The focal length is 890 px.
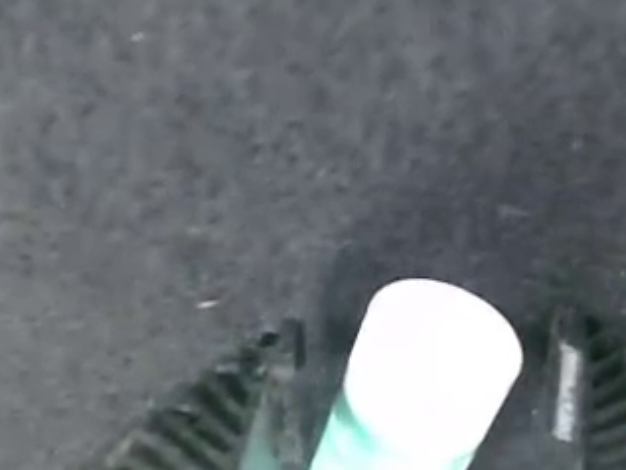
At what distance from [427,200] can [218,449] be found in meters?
0.041

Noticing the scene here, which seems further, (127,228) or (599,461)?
(127,228)

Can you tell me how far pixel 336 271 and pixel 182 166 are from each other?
0.084 ft

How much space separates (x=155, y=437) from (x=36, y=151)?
4.4cm

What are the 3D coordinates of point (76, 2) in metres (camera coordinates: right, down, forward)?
(-0.029, -0.028, 0.112)

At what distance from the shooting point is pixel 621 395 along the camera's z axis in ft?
0.343

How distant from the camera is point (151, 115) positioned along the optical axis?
0.119 m

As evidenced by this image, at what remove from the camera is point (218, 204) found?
0.406 ft

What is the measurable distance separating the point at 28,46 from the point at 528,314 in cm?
7.5

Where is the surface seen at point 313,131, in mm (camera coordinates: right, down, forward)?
(0, -13, 115)

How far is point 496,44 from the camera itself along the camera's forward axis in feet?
0.341

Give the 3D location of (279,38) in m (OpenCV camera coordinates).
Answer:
(-0.004, -0.024, 0.109)

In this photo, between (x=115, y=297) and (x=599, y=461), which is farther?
(x=115, y=297)

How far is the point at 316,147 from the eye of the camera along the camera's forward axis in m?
0.116

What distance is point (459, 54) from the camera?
0.346ft

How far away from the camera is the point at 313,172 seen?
118 mm

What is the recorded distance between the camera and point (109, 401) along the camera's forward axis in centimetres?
14.8

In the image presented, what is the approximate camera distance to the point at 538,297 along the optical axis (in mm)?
121

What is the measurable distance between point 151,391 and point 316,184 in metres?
0.048

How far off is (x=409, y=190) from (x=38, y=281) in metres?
0.058
